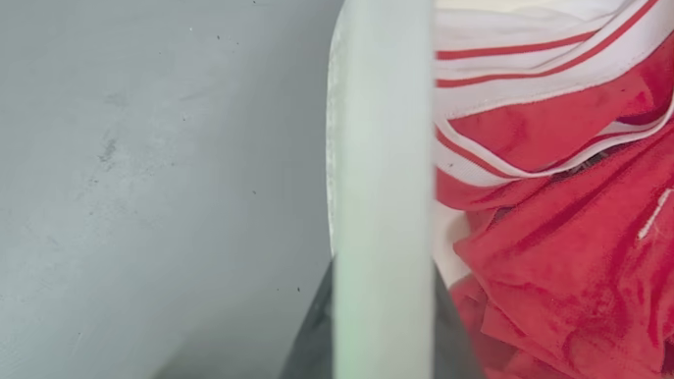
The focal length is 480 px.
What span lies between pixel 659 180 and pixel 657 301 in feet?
0.191

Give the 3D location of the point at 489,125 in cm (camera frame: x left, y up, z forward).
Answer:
(-7.4, 3.1, 22.9)

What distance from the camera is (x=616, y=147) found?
0.733 feet

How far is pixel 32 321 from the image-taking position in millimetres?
370

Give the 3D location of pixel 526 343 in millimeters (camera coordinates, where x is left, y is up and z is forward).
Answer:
(-92, -75, 220)

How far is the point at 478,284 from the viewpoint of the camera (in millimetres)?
237

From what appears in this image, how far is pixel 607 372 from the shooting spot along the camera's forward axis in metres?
0.205

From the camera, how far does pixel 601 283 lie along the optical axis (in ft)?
0.706

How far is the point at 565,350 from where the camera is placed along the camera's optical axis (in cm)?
21.4

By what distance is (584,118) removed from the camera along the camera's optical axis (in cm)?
22.2

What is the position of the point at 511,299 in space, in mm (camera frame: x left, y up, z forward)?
(-84, -53, 222)

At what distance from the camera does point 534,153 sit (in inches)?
8.75

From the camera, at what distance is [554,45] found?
0.237 meters
